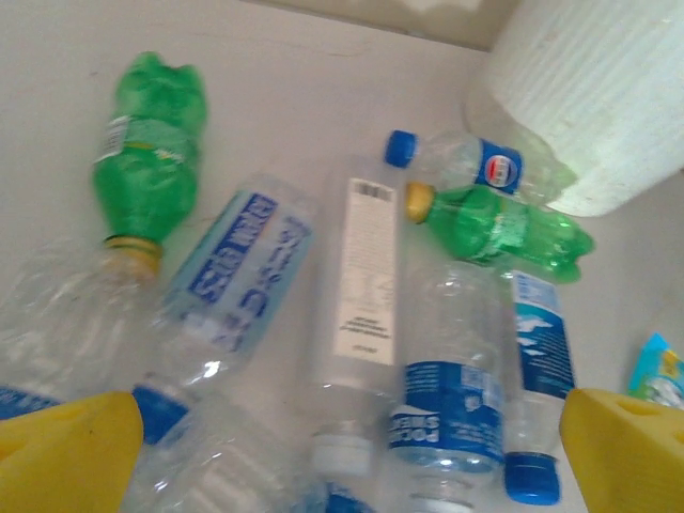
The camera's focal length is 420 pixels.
Input: Which of the blue-capped bottle at column 470, row 167 or the green bottle at column 151, row 161 could the wrist camera touch with a longer straight move?
Options: the blue-capped bottle | the green bottle
Output: the blue-capped bottle
Input: If depth is the z coordinate along the optical axis, pointing away from the lens, is the depth of the green bottle at column 151, row 161 higher than that of the blue-capped bottle at column 470, row 167?
Options: yes | no
Output: no
Input: If the image were mirrored left-to-right, which side would the blue-capped bottle at column 470, row 167 be on relative to the green bottle at column 151, row 161, right or left?
Options: left | right
Output: left
Input: To crop away whatever lies beyond the blue-capped bottle at column 470, row 167, on the side opposite the green bottle at column 151, row 161, which edge of the image would you trim, left or right?
Options: right | left
Output: right
